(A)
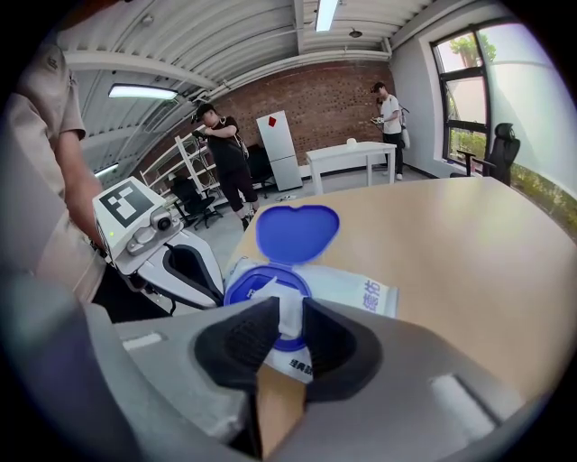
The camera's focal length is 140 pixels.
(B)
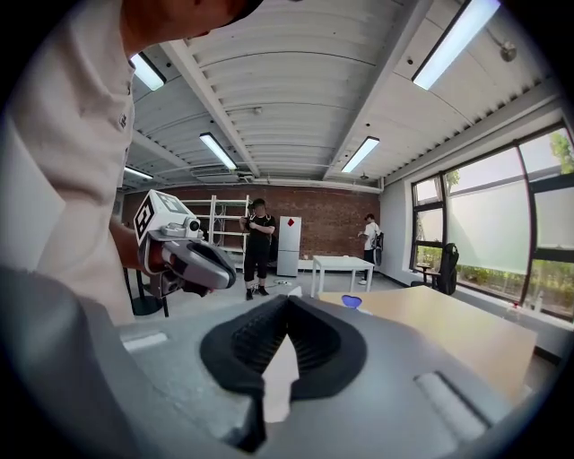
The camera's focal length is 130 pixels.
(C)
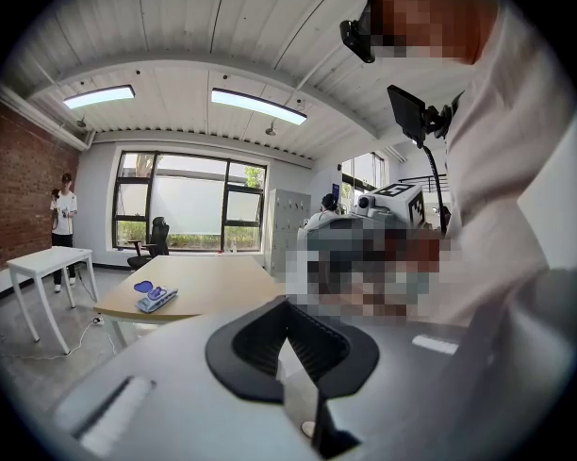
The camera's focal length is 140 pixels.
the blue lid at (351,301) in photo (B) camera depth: 0.65m
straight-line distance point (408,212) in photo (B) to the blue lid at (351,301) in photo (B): 3.46m
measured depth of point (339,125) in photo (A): 2.49m
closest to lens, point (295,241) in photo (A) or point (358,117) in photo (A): point (295,241) in photo (A)
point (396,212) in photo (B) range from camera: 3.07m
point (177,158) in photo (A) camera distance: 3.02m
